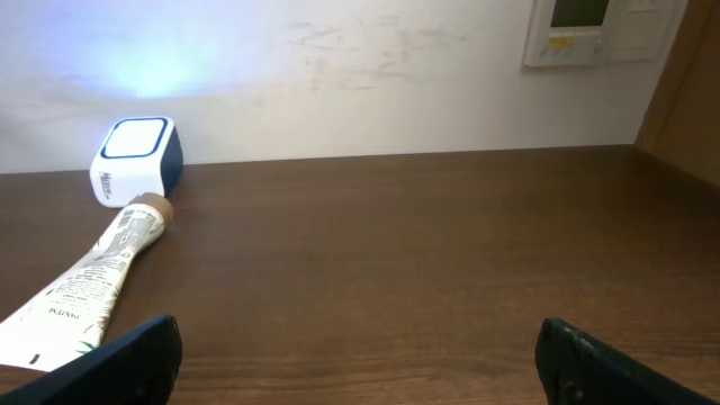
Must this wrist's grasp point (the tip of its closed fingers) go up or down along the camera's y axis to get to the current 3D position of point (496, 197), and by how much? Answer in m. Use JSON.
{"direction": "up", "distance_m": 0.040}

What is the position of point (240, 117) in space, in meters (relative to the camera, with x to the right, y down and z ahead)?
(-0.188, -0.135, 0.587)

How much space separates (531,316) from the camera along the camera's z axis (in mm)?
317

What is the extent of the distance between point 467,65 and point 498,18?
0.077 meters

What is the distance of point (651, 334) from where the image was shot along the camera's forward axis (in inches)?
11.74

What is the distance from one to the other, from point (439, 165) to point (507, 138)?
0.151 m

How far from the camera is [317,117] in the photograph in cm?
59.8

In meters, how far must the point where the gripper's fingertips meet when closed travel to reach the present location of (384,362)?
0.207

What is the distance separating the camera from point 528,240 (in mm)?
416

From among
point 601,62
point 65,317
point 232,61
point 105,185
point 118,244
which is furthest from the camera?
point 601,62

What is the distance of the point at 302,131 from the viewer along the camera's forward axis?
1.993ft

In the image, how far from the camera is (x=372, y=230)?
43.9 centimetres

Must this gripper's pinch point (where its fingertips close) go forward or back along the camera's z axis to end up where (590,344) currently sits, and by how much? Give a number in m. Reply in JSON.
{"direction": "back", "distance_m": 0.020}

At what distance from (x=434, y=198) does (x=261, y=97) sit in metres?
0.311

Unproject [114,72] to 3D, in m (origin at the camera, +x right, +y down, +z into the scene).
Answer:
(-0.358, -0.190, 0.534)

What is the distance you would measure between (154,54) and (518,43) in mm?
546

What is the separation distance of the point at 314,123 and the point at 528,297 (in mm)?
412

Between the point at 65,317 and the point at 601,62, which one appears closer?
the point at 65,317

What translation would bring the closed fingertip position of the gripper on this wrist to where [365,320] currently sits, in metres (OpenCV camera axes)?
(0.007, 0.069, 0.223)

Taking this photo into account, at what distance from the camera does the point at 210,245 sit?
1.372 ft

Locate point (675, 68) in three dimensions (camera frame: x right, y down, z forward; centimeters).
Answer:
(51.4, -21.5, 58.3)

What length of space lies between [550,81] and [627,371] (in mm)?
638

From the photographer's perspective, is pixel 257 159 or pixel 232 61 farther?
pixel 257 159

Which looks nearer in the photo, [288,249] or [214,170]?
[288,249]

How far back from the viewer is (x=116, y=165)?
18.41 inches

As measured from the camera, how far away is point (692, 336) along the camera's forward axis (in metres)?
0.296

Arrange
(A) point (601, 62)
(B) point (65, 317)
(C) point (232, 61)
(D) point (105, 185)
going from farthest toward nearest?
1. (A) point (601, 62)
2. (C) point (232, 61)
3. (D) point (105, 185)
4. (B) point (65, 317)
